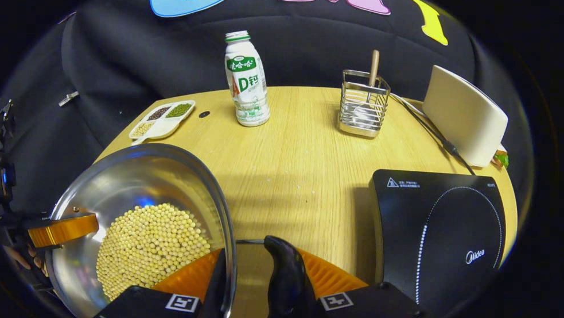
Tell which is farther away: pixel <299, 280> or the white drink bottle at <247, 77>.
the white drink bottle at <247, 77>

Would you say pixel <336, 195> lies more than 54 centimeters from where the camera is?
no

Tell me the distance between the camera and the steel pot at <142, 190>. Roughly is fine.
18 centimeters

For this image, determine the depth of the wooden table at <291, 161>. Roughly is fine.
27 centimeters

